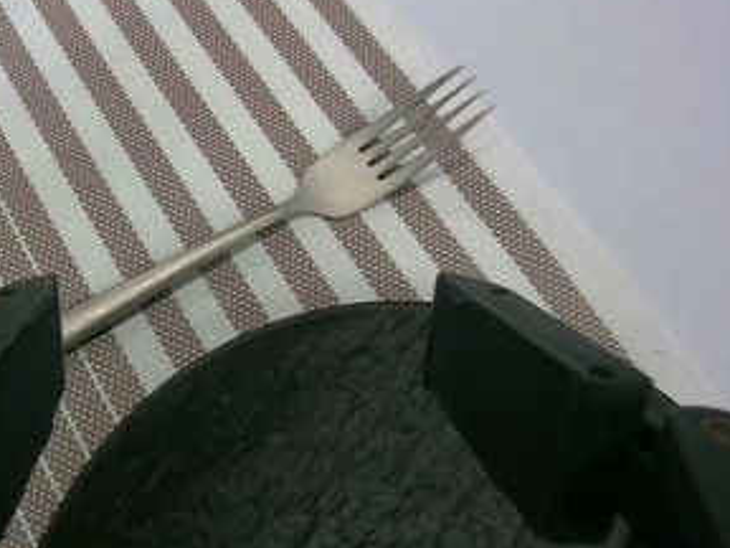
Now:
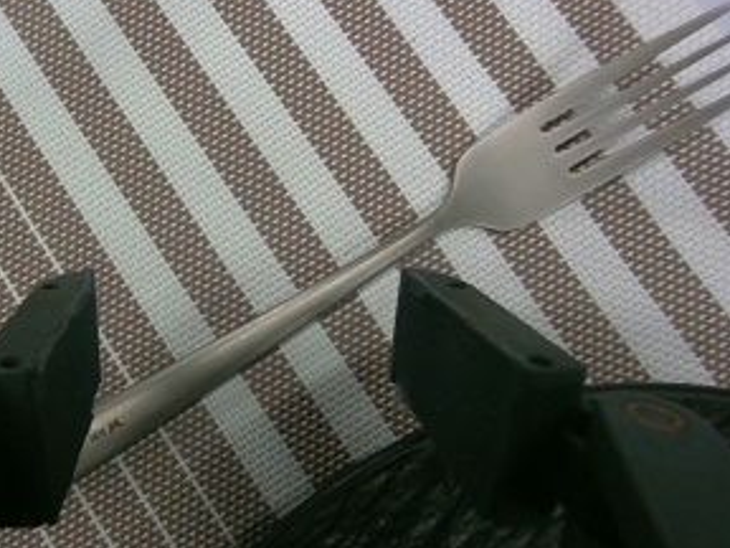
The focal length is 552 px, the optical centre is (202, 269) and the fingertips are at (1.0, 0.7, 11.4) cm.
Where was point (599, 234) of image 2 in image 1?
[402, 224]
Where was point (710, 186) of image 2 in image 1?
[474, 195]
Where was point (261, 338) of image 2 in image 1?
[156, 282]
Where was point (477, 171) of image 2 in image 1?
[318, 178]
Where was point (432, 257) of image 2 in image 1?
[285, 234]
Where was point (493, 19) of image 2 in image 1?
[324, 76]
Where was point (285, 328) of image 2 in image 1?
[174, 277]
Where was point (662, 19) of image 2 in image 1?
[427, 76]
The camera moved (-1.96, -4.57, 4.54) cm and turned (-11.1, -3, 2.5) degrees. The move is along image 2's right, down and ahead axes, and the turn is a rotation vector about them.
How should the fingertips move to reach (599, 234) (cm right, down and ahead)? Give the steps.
Same point in image 1: (402, 224)
Lens distortion: small
With the camera's turn undone = (402, 224) rotated by (11.1, 3, -2.5) degrees = (439, 101)
Disparity in x = 439 - 599 = -160 px
Pixels from centre = 439 - 202 = 237 px
Depth = (focal length * move right - pixels from centre * move ahead) / disparity = (552 * (-1.96) - 237 * 4.54) / (-160) = (-1081.92 - 1075.98) / (-160) = -2157.9 / (-160) = 13.5 cm
Right of the camera = (x - centre x) * depth / focal length = (599 - 202) * 13.5 / 552 = 9.7 cm
Down from the camera = (y - centre y) * depth / focal length = (234 - 269) * 13.5 / 552 = -0.9 cm
From the fingertips = (right, down, depth) - fingertips = (9.7, -0.9, 13.5) - (1.0, 0.7, 11.4) = (8.7, -1.6, 2.1) cm
Would the fingertips close on that exact spot? no
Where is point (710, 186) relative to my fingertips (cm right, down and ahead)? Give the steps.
Same point in image 1: (474, 195)
Lens distortion: small
With the camera's turn undone = (474, 195) rotated by (11.1, 3, -2.5) degrees = (519, 64)
Disparity in x = 519 - 710 = -191 px
Pixels from centre = 519 - 202 = 317 px
Depth = (focal length * move right - pixels from centre * move ahead) / disparity = (552 * (-1.96) - 317 * 4.54) / (-191) = (-1081.92 - 1439.18) / (-191) = -2521.1 / (-191) = 13.2 cm
Right of the camera ~ 12.3 cm
Down from the camera ~ -2.0 cm
From the fingertips = (right, down, depth) - fingertips = (12.3, -2.0, 13.2) - (1.0, 0.7, 11.4) = (11.3, -2.7, 1.8) cm
Would the fingertips close on that exact spot? no
